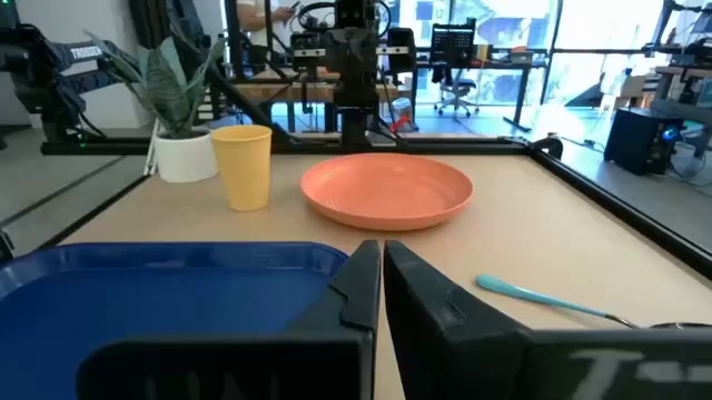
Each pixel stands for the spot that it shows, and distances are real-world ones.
d(the spot at <573, 19>, the spot at <494, 319>):
505 centimeters
Euclidean distance the spot at <249, 218> to the spot at <693, 51>:
407 centimeters
the spot at <193, 330> camera range:
31 centimeters
the spot at <693, 51> distance from viewpoint:
299 centimeters
distance the spot at <42, 83> to the spot at <567, 91>:
491 centimeters
depth of the spot at <573, 19>:
400 centimeters
